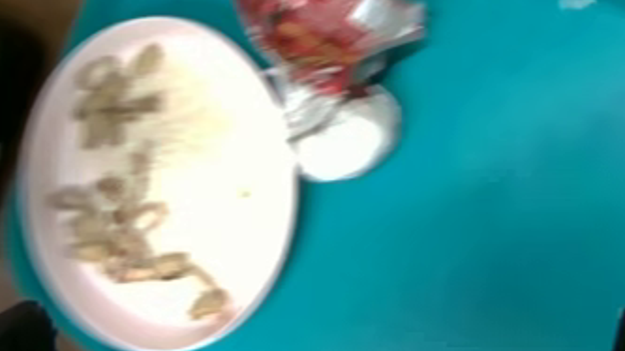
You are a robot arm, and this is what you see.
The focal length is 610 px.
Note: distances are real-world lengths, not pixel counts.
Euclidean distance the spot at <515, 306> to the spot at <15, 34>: 34 centimeters
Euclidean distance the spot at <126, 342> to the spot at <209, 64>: 16 centimeters
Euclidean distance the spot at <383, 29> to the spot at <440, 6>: 3 centimeters
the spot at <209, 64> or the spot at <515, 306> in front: the spot at <515, 306>
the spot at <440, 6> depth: 29 centimeters
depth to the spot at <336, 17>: 30 centimeters
